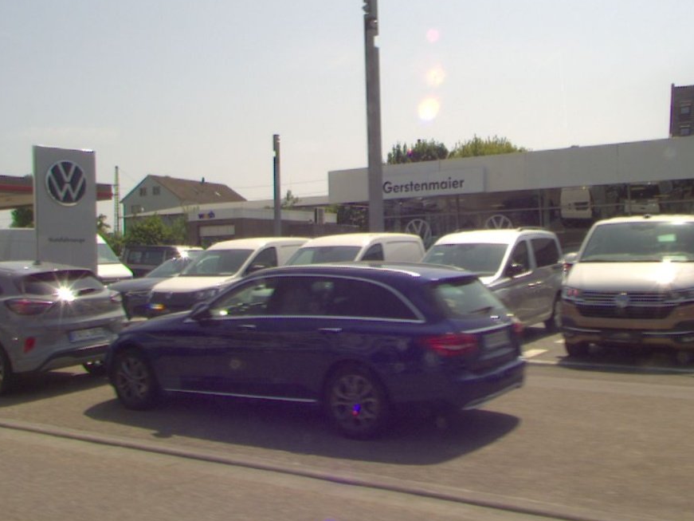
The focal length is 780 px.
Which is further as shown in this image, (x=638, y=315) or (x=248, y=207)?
(x=248, y=207)

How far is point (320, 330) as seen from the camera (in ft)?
22.7

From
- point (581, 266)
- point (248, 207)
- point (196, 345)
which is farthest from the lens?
point (248, 207)

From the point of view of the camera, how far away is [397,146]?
78179 mm

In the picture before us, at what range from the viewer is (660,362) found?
1026cm

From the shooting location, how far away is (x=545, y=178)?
24.3m

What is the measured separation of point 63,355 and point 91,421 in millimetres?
1726

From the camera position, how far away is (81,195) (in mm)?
16981

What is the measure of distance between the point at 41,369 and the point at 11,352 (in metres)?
0.38

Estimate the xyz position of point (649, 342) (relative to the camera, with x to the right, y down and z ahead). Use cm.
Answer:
(379, 99, 965)

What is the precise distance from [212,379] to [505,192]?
18752 mm

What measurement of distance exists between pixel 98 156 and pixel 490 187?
1286 centimetres

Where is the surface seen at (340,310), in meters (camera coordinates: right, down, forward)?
(-0.06, 0.50, 8.08)

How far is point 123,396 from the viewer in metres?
8.41

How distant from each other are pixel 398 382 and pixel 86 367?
6.01 m

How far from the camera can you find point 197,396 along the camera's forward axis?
7.83 m

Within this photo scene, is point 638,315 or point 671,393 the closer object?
point 671,393

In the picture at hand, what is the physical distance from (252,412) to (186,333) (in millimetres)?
1028

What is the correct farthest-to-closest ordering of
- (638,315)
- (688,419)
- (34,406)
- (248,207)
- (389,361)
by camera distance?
(248,207), (638,315), (34,406), (688,419), (389,361)

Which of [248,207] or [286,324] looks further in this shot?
[248,207]

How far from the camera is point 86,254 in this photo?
1709cm

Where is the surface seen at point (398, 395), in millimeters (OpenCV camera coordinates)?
(436, 1081, 6487)

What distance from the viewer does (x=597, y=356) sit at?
36.2 ft
